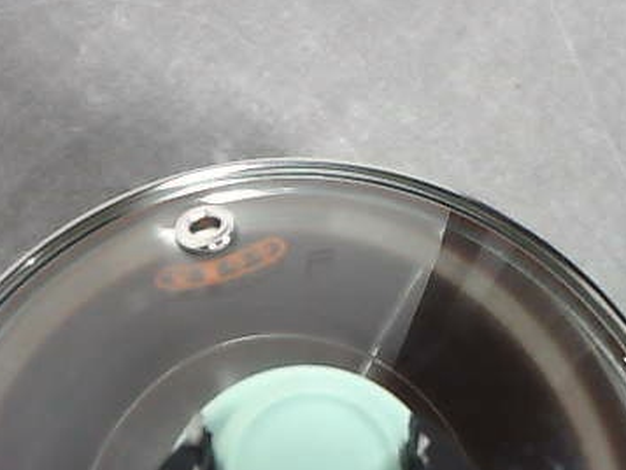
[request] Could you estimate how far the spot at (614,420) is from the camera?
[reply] 0.162 metres.
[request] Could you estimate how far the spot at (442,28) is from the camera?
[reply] 0.383 metres.
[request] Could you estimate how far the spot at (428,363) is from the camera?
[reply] 0.184 metres.
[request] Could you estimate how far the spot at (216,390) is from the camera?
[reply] 0.187 metres.
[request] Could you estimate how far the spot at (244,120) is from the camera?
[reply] 0.358 metres.
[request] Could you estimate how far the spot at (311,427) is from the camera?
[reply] 0.114 metres.
